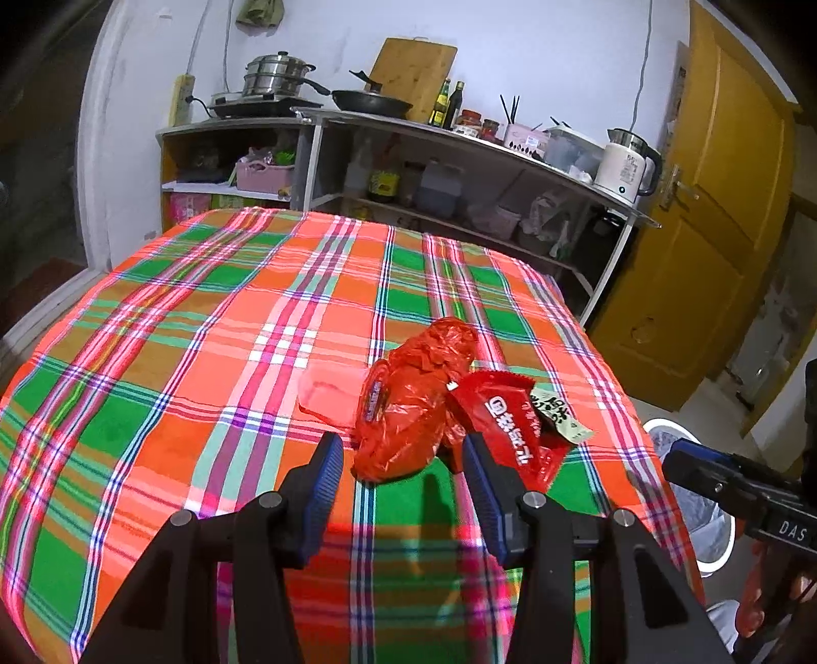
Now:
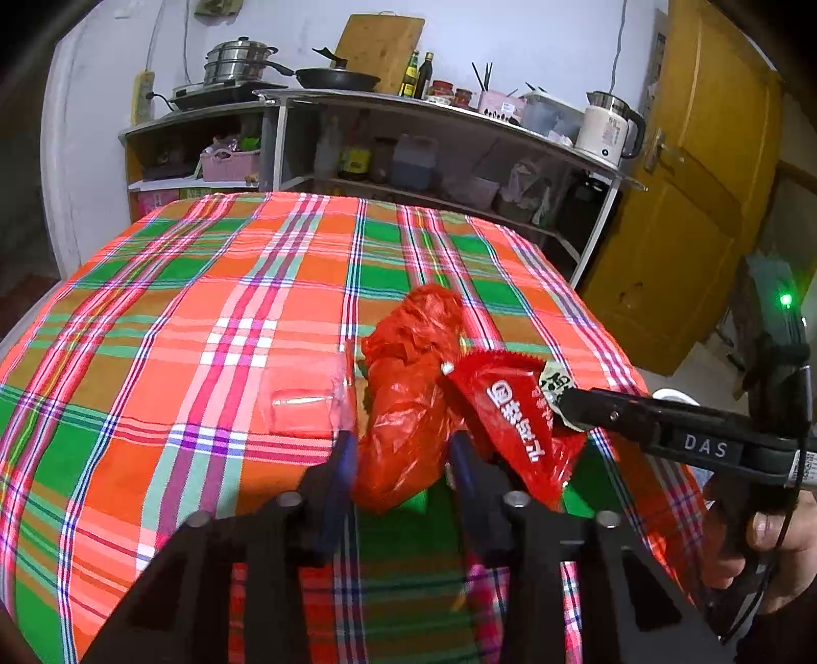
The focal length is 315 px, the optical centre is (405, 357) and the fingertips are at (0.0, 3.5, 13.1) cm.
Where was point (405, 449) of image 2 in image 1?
[405, 433]
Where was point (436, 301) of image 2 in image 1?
[456, 332]
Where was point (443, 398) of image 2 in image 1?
[444, 404]
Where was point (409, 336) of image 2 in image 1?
[427, 352]
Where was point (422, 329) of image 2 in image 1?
[439, 349]
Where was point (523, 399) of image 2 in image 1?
[515, 411]
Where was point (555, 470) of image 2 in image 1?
[541, 471]
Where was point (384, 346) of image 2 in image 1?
[406, 357]
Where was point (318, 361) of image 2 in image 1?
[352, 368]
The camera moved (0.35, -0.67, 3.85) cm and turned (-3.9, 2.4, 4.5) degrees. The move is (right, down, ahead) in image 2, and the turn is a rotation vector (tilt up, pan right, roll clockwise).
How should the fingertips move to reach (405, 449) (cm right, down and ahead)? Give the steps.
Match in image 1: (405, 433)
Lens distortion: small
Without the rotation = (405, 433) rotated by (3.9, -2.4, -4.5) degrees = (397, 411)
Parallax in y = 411 − 449 = -38 px
Pixels from centre = 411 − 357 = 54 px
Depth = (focal length × move down − pixels from centre × move ahead) / parallax = (315 × (-0.67) − 54 × 3.85) / (-38) = (-211.05 − 207.9) / (-38) = -418.95 / (-38) = 11.0 cm
Right of the camera = (x − centre x) × depth / focal length = (405 − 405) × 11.0 / 315 = 0.0 cm
Down from the camera = (y − centre y) × depth / focal length = (449 − 357) × 11.0 / 315 = 3.2 cm
From the fingertips = (right, down, depth) − fingertips = (0.0, 3.2, 11.0) − (0.0, 3.5, 13.1) = (0.0, -0.3, -2.1) cm
If I closed now, would that point be between the fingertips? yes
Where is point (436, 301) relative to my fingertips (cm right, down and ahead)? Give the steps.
Match in image 1: (456, 332)
Lens distortion: small
Without the rotation = (456, 332) rotated by (3.9, -2.4, -4.5) degrees = (440, 307)
Parallax in y = 307 − 301 = 6 px, too small to triangulate
Depth ≈ 16.3 cm
Right of the camera = (x − centre x) × depth / focal length = (436 − 405) × 16.3 / 315 = 1.6 cm
Down from the camera = (y − centre y) × depth / focal length = (301 − 357) × 16.3 / 315 = -2.9 cm
From the fingertips = (right, down, depth) − fingertips = (1.6, -2.9, 16.3) − (0.0, 3.5, 13.1) = (1.6, -6.4, 3.2) cm
If I closed now, would that point be between the fingertips? no
